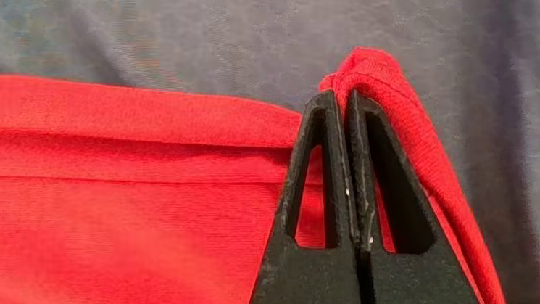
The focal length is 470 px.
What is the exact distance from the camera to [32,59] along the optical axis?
0.470 ft

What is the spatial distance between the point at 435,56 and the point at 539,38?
0.028 metres

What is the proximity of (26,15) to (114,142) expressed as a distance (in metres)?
0.053

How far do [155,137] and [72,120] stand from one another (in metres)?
0.021

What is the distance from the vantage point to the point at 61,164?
12.8 cm

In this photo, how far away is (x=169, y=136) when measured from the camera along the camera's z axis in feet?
0.397

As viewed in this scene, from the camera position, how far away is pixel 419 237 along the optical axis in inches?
3.53

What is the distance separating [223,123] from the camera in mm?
119

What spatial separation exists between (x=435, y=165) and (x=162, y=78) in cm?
8.1

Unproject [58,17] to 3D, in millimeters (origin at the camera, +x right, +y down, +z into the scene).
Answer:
(-63, -40, 142)

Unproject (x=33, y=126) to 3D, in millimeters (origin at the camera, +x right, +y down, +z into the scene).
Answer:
(-60, -7, 123)

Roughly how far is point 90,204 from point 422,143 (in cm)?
8.9

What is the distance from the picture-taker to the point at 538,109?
0.121 m

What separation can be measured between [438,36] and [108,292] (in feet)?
0.378

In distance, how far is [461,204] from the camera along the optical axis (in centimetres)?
11.6

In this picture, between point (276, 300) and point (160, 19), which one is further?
point (160, 19)

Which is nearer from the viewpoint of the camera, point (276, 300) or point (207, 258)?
point (276, 300)

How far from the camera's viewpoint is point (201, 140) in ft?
0.395

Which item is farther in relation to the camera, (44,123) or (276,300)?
(44,123)

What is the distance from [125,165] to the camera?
127 mm

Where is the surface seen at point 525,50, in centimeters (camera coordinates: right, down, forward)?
(7.0, -2.8, 12.1)
